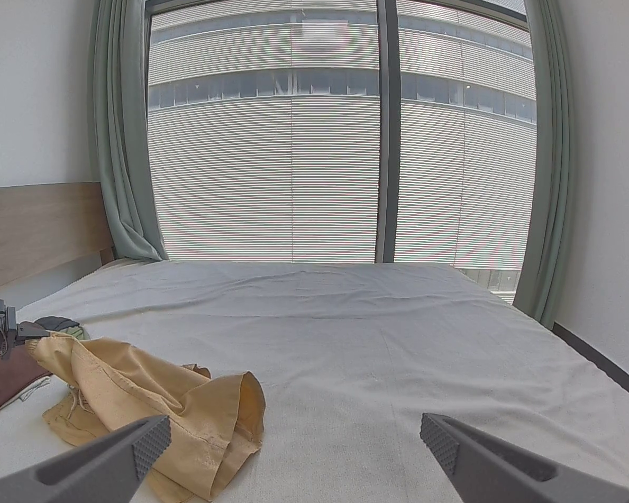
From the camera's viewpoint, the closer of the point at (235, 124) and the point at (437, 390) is the point at (437, 390).
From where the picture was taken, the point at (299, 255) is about 5.2 ft away.
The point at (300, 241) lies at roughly 5.1 ft from the camera.
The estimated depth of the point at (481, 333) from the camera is 2.3 ft.
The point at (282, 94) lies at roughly 4.6 ft from the camera.
